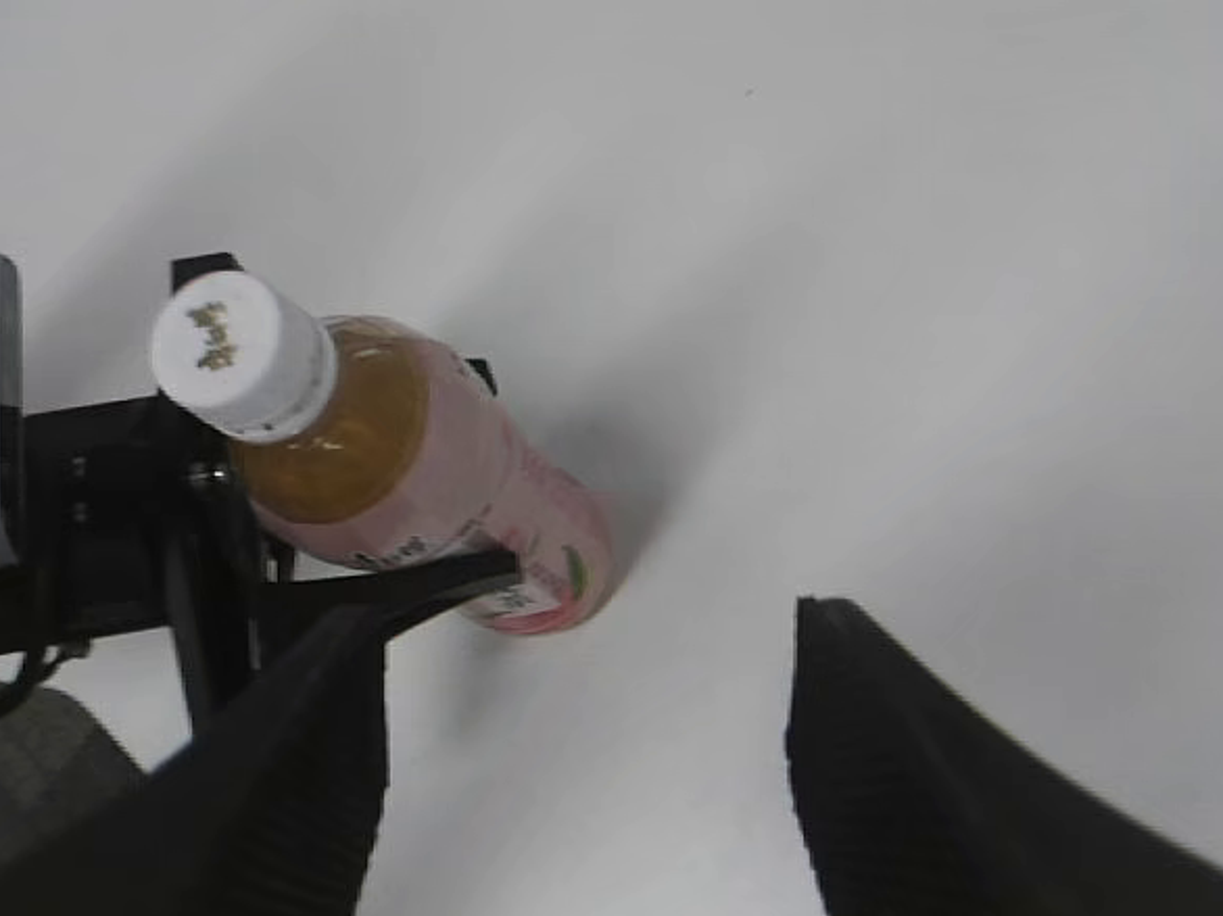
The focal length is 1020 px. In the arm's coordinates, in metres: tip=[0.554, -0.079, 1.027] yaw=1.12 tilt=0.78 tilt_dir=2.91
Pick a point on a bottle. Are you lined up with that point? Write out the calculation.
Bottle: at (378, 458)
Spot straight below the gripper: (734, 765)
Offset right in the image: about -0.062 m
Offset up in the image: about 0.060 m
Image right, in the arm's axes = (cos(yaw), sin(yaw)) = (cos(1.12), sin(1.12)) = (0.436, 0.900)
Image up, in the arm's axes = (-sin(yaw), cos(yaw)) = (-0.900, 0.436)
Move = offset right * image right + offset up * image up = -0.062 * (0.436, 0.900) + 0.060 * (-0.900, 0.436) = (-0.081, -0.030) m
New position = tip + move = (0.554, -0.079) + (-0.081, -0.030) = (0.473, -0.109) m
Length of the move = sqrt((-0.081)^2 + (-0.030)^2) = 0.086 m
Lined up (within 0.02 m)? 0.086 >= 0.02, so no
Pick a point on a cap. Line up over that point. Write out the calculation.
Cap: at (241, 355)
Spot straight below the gripper: (734, 765)
Offset right in the image: about -0.075 m
Offset up in the image: about 0.068 m
Image right, in the arm's axes = (cos(yaw), sin(yaw)) = (cos(1.12), sin(1.12)) = (0.436, 0.900)
Image up, in the arm's axes = (-sin(yaw), cos(yaw)) = (-0.900, 0.436)
Move = offset right * image right + offset up * image up = -0.075 * (0.436, 0.900) + 0.068 * (-0.900, 0.436) = (-0.094, -0.038) m
New position = tip + move = (0.554, -0.079) + (-0.094, -0.038) = (0.460, -0.117) m
Length of the move = sqrt((-0.094)^2 + (-0.038)^2) = 0.101 m
Lined up to begin with (within 0.02 m)? 0.101 >= 0.02, so no
